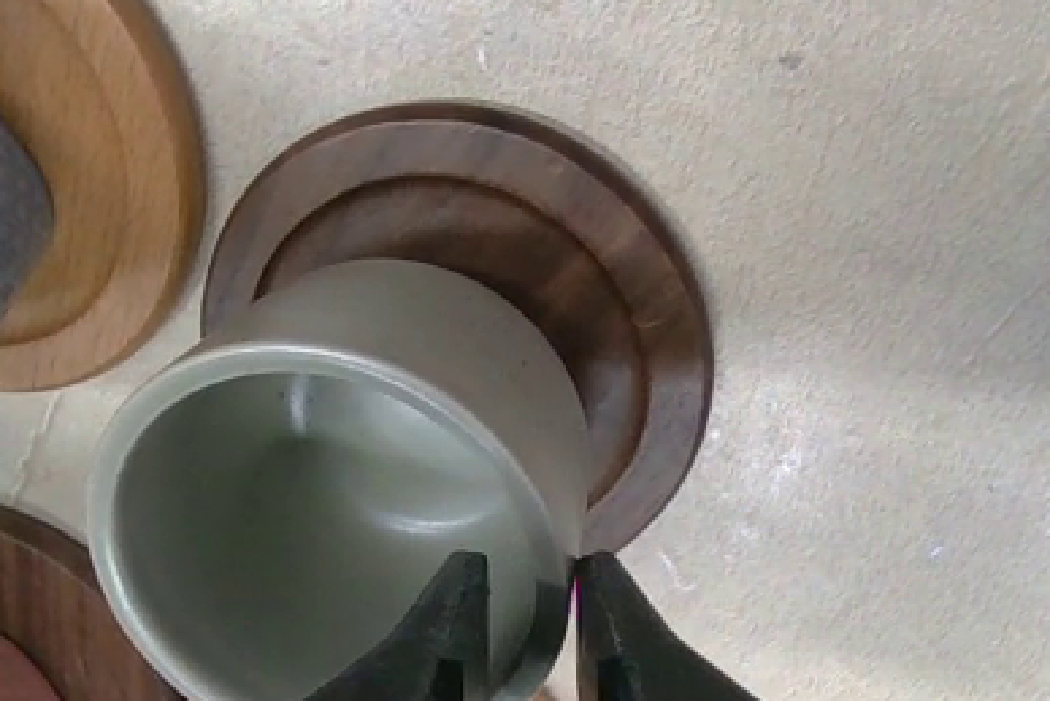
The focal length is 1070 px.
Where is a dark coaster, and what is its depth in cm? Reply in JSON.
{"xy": [483, 190], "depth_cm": 16.7}
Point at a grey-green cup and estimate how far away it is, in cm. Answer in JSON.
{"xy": [355, 461], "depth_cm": 18.1}
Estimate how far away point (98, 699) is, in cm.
23.5
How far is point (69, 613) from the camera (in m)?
0.224
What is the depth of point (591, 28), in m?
0.159
